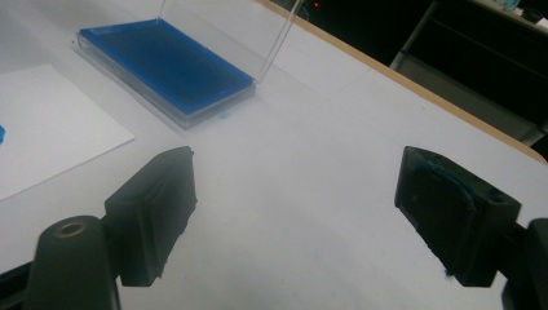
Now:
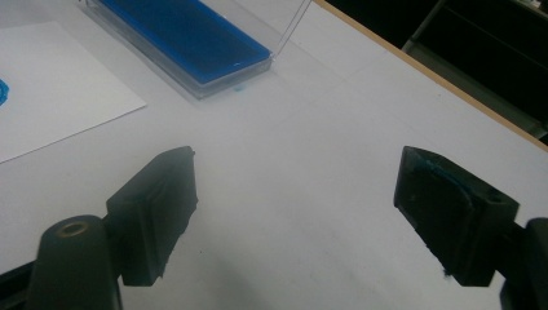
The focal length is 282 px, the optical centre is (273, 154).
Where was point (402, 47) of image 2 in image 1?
[392, 60]
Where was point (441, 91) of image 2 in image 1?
[425, 104]
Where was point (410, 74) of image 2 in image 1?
[394, 89]
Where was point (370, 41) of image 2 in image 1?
[354, 60]
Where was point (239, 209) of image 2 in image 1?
[224, 234]
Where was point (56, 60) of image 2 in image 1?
[49, 100]
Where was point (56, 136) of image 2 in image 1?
[48, 173]
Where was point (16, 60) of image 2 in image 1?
[12, 103]
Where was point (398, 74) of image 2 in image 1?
[382, 90]
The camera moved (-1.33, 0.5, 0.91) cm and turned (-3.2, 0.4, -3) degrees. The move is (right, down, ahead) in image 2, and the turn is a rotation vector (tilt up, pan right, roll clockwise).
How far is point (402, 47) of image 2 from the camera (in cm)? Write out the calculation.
In image 1: (392, 60)
Lens distortion: small
With the camera's turn undone = (392, 60) rotated by (3.2, -0.4, 3) degrees = (397, 49)
Shift in x = 397 − 402 = -5 px, too small to triangulate
Depth by eye ≈ 154.0 cm
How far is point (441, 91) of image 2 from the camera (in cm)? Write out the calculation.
In image 1: (425, 104)
Lens distortion: small
With the camera's turn undone = (425, 104) rotated by (3.2, -0.4, 3) degrees = (427, 96)
Shift in x = 427 − 441 = -14 px
Pixels from centre = 427 − 273 = 154 px
Depth = (focal length × move right − pixels from centre × move ahead) ÷ shift = (282 × (-1.33) − 154 × 0.91) ÷ (-14) = (-375.06 − 140.14) ÷ (-14) = -515.2 ÷ (-14) = 36.8 cm
